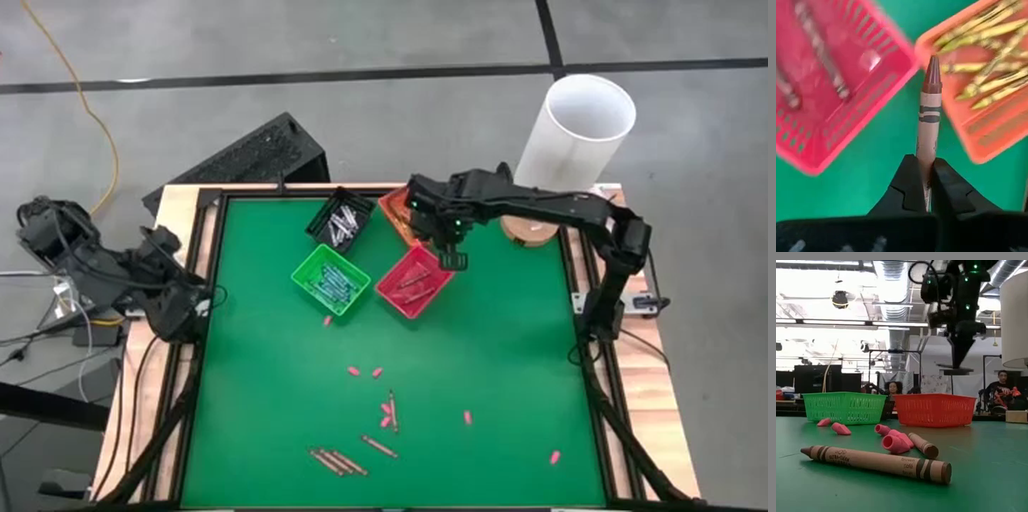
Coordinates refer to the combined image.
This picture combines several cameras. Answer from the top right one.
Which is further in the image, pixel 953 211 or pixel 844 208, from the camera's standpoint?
pixel 844 208

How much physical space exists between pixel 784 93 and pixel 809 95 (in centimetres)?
2.0

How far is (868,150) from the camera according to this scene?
0.803 feet

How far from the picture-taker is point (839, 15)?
20.4cm

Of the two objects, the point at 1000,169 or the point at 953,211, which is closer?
the point at 953,211

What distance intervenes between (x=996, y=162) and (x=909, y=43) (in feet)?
0.539

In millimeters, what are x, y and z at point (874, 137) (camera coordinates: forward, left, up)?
(244, 27, -11)

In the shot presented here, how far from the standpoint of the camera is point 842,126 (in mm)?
205

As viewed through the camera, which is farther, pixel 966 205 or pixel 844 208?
pixel 844 208

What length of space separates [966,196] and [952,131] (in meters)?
0.195

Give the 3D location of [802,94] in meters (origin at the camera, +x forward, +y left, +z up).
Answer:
(0.215, 0.087, 0.027)

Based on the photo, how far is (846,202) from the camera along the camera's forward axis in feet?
0.827

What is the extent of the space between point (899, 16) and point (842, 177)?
0.533 ft

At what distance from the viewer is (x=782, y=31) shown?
20.0cm

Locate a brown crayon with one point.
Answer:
(927,111)

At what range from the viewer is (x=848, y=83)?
22.0 centimetres

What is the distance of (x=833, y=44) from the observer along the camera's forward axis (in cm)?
21.1

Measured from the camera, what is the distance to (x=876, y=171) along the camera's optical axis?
25.2 centimetres

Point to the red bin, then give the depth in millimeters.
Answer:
[786,59], 207 millimeters
